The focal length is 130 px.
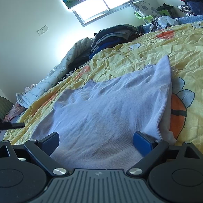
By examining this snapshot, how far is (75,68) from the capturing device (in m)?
0.917

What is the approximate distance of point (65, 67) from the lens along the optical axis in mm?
959

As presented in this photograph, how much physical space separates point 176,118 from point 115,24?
2211 mm

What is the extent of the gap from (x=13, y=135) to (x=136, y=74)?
546 mm

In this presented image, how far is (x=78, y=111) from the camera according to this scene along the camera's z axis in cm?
26.8

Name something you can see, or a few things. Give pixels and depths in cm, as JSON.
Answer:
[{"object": "lavender garment", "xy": [110, 112], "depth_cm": 20.5}]

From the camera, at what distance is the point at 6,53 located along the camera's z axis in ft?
5.210

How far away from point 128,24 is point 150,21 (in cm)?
128.2

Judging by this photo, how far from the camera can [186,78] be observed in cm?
17.9

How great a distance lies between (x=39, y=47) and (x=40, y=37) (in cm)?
16.1

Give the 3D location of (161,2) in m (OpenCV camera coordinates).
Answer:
(1.201, -1.971, 1.792)

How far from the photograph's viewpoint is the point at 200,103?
0.130 metres

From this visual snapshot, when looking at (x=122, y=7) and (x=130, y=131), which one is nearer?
(x=130, y=131)

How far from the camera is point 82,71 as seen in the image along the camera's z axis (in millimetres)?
551

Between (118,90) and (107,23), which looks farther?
(107,23)

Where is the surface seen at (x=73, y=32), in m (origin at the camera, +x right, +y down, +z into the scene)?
(-0.441, -1.098, 1.808)

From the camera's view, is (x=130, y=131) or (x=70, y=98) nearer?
(x=130, y=131)

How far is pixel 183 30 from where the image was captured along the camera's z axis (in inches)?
14.89
